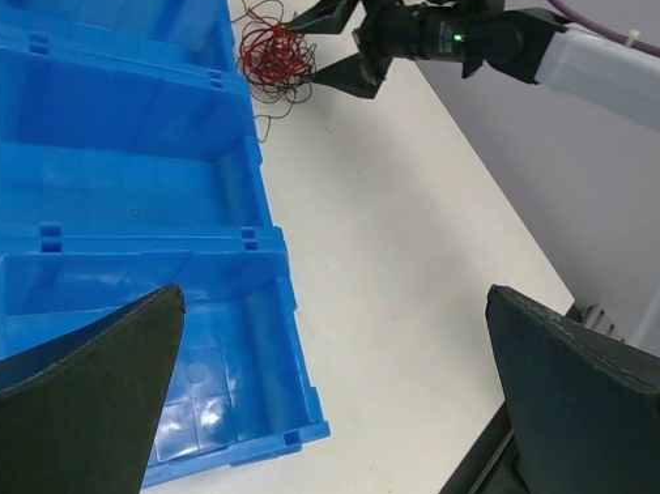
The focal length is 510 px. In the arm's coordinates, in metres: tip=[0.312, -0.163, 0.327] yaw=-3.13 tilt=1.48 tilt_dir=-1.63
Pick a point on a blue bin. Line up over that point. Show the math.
Blue bin: pixel (122, 191)
Where the gripper would land: (88, 456)
Gap right in the picture ≈ -0.027 m, ignoring height (the point only appears right of the landing spot because of the viewpoint)
Gap up in the picture ≈ 0.222 m
Picture right, in the arm's axes = (cos(yaw), sin(yaw)) = (cos(-3.13), sin(-3.13)) = (-1.000, -0.012)
Picture up, in the arm's axes = (-sin(yaw), cos(yaw)) = (0.012, -1.000)
Move = gap right * picture right + gap up * picture up = -0.027 * (-1.000, -0.012) + 0.222 * (0.012, -1.000) = (0.030, -0.222) m
Goal = tip + move = (0.312, -0.163) + (0.030, -0.222) = (0.342, -0.385) m
Distance to move = sqrt(0.030^2 + (-0.222)^2) = 0.224 m
Lined up already (within 0.02 m)? 0.224 >= 0.02, so no
